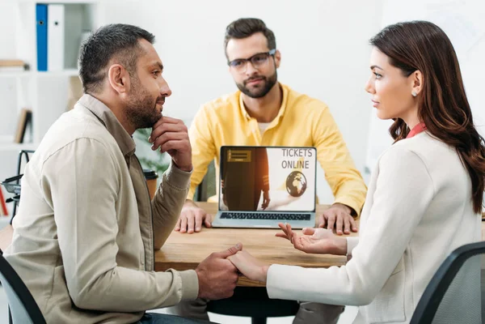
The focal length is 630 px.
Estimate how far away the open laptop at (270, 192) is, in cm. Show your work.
Edge pixels: (218, 187), (316, 187)
True size ≈ 34.6 cm
Apparent size = 316 − 218 = 98 px
Distance = focal length × true size / apparent size = 630 × 34.6 / 98 = 222.4 cm
